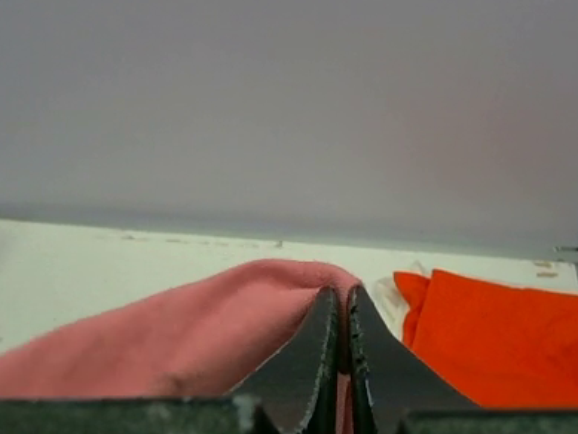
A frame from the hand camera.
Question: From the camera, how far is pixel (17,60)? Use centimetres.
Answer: 75.2 centimetres

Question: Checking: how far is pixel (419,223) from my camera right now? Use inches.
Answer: 34.3 inches

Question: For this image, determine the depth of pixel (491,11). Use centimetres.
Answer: 61.2 centimetres

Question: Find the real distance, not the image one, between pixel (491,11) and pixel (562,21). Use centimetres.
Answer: 8.0 centimetres

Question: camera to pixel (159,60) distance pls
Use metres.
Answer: 0.722 metres

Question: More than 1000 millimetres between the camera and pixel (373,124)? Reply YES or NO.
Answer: NO

